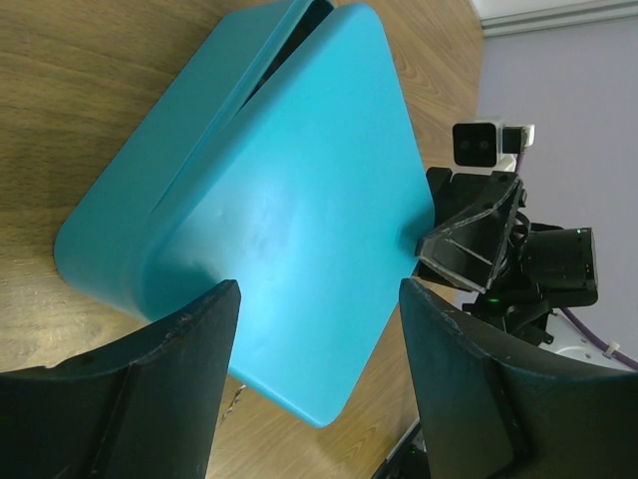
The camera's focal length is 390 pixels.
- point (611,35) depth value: 68.0cm
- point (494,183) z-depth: 29.7cm
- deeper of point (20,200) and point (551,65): point (551,65)
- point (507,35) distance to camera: 76.2cm
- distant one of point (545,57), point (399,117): point (545,57)
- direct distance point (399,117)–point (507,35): 70.5cm
